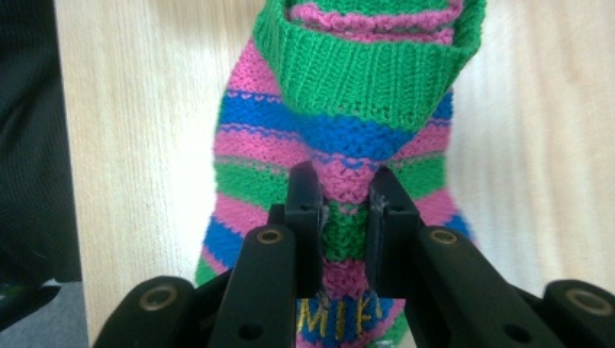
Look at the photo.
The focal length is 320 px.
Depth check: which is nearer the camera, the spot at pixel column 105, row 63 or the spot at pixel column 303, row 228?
the spot at pixel column 303, row 228

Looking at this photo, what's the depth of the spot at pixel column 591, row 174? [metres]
0.154 meters

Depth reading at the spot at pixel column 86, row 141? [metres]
0.164 meters

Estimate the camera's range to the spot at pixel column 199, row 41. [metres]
0.162 meters

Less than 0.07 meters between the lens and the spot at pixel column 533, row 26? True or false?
false

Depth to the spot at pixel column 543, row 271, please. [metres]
0.155 meters

